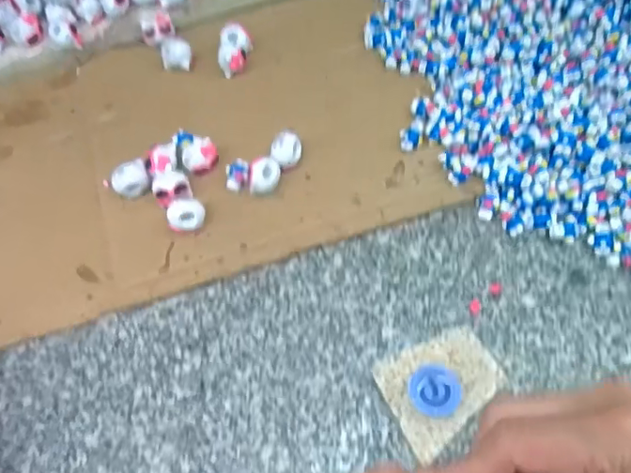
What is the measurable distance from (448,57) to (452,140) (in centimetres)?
8.3

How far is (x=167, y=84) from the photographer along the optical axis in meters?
0.453

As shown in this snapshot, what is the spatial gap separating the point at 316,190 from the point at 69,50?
24.0cm

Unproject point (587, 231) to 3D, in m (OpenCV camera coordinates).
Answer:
(0.189, -0.004, 0.381)

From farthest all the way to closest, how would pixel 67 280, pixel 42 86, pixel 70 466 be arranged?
pixel 42 86 > pixel 67 280 > pixel 70 466

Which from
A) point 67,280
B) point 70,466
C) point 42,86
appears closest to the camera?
point 70,466

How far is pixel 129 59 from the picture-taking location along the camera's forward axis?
46.2cm

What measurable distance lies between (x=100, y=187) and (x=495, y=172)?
29.2cm

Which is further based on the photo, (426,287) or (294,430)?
(426,287)

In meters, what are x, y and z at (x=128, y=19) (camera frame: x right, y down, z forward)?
(-0.163, -0.189, 0.475)

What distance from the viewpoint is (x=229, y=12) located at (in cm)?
48.5

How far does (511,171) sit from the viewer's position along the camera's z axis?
0.381m

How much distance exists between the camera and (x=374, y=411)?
33.6cm

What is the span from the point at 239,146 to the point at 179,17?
15.1cm

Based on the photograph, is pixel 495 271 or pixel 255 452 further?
pixel 495 271

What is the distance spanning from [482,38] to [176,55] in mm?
250

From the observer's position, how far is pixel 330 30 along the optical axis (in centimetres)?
47.5

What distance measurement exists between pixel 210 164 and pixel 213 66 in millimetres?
104

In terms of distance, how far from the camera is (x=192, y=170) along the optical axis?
399mm

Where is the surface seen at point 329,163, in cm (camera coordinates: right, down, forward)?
(1.0, -5.5, 41.6)

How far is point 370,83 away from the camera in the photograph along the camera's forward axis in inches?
17.70

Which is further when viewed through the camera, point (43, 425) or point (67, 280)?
point (67, 280)

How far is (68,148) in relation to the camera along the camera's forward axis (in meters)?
0.428
